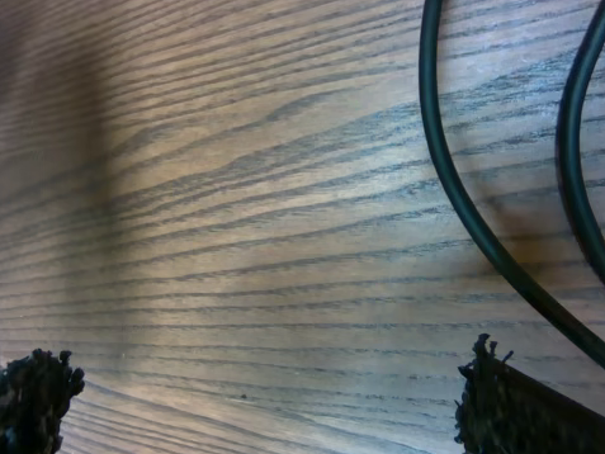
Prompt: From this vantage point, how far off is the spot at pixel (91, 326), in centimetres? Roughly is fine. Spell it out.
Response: Twenty centimetres

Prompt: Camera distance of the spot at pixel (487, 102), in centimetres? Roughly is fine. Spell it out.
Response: Thirteen centimetres

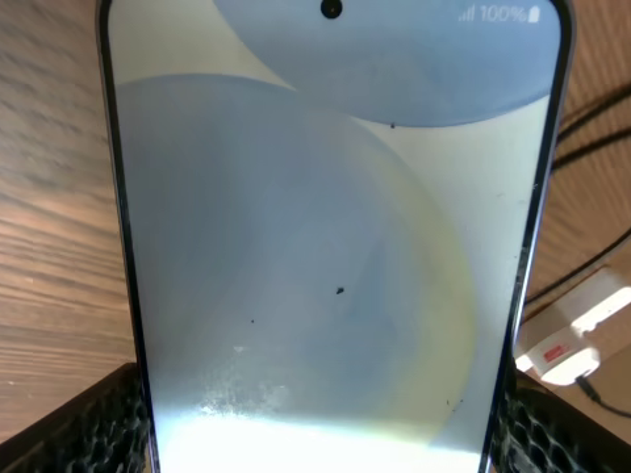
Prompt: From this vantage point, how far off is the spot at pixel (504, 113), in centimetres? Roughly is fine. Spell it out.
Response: Seven centimetres

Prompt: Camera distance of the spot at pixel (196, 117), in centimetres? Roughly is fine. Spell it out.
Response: Seven centimetres

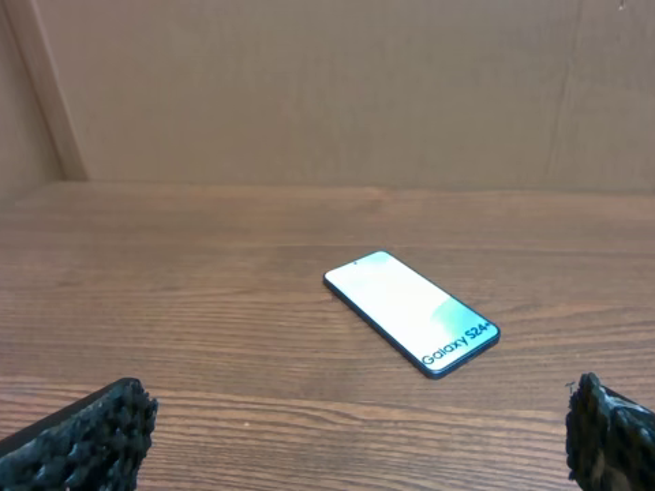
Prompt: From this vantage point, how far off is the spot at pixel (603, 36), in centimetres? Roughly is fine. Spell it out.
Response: Forty-eight centimetres

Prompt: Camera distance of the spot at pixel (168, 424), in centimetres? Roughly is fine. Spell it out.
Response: Thirty centimetres

